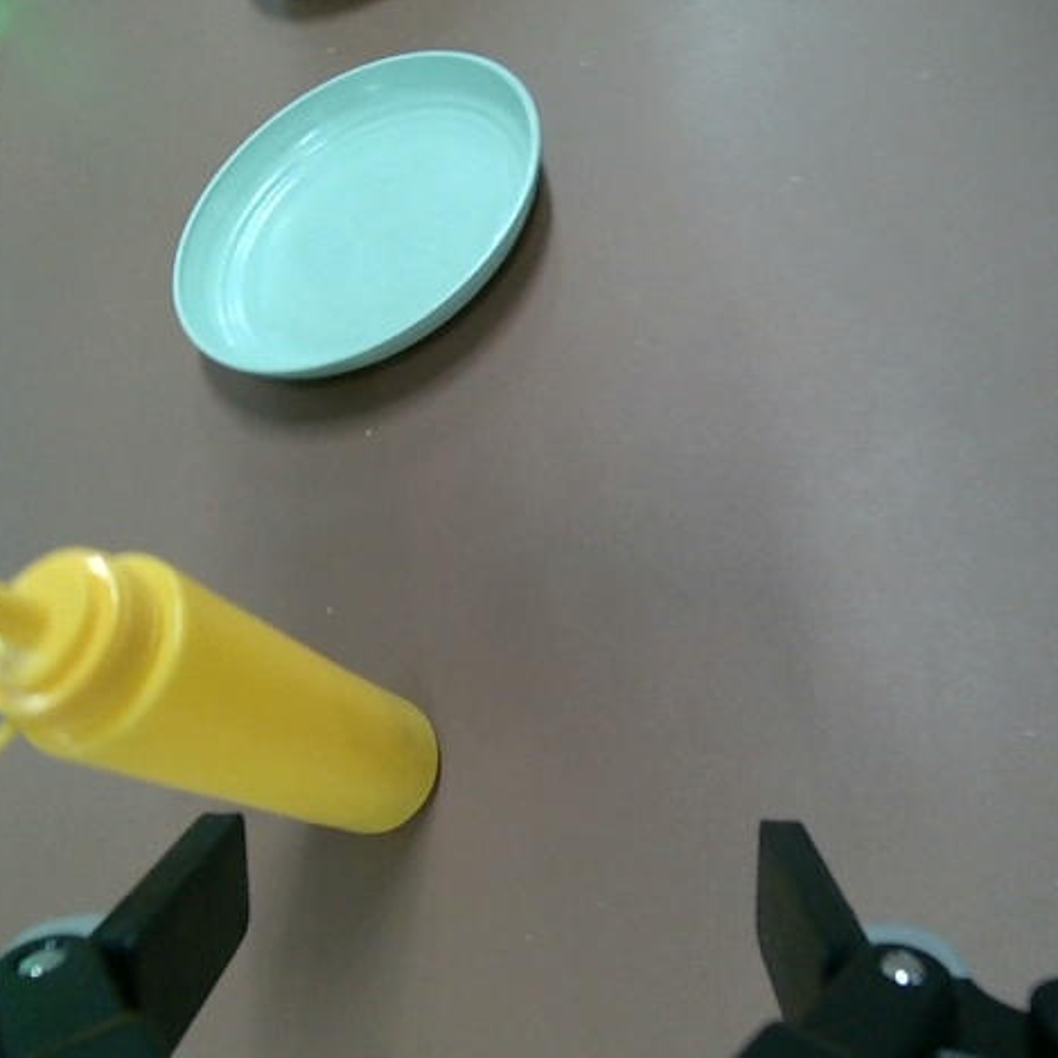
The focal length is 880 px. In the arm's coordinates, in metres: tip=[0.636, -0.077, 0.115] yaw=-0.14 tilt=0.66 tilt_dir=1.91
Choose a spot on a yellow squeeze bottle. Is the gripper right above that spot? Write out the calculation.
Yellow squeeze bottle: pixel (113, 662)
Spot straight below the gripper: (658, 877)
Error right in the image ~ -0.078 m
Error up in the image ~ 0.036 m
Image right, in the arm's axes = (cos(yaw), sin(yaw)) = (cos(-0.14), sin(-0.14)) = (0.990, -0.140)
Image up, in the arm's axes = (-sin(yaw), cos(yaw)) = (0.140, 0.990)
Move = error right * image right + error up * image up = -0.078 * (0.990, -0.140) + 0.036 * (0.140, 0.990) = (-0.072, 0.047) m
Goal = tip + move = (0.636, -0.077) + (-0.072, 0.047) = (0.564, -0.030) m
Distance to move = sqrt((-0.072)**2 + 0.047**2) = 0.086 m
Lined up (within 0.02 m)? 0.086 >= 0.02, so no
